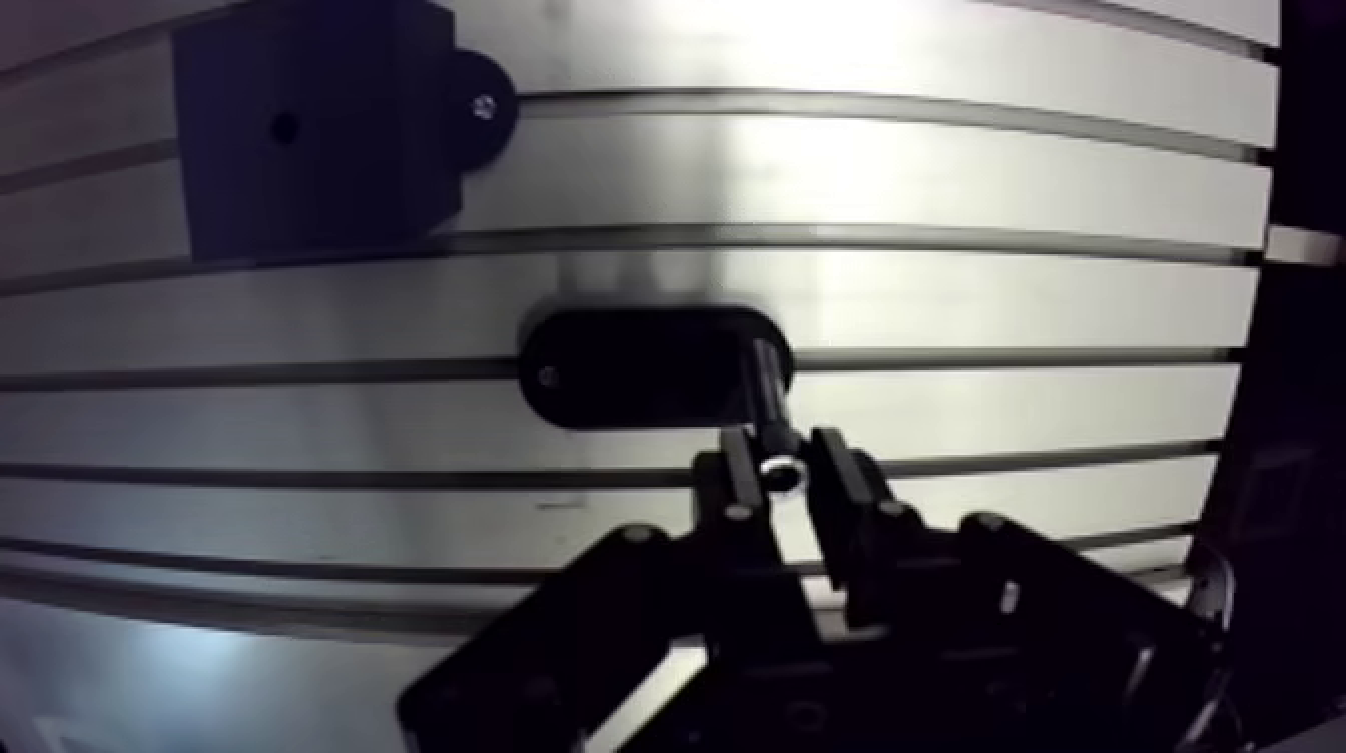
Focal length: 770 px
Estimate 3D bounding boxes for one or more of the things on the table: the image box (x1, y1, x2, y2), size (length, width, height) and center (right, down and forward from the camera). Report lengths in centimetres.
1. black oval mounting plate: [519, 306, 795, 429], [10.0, 4.1, 1.7], [-0.6, -0.4, 28.9] cm

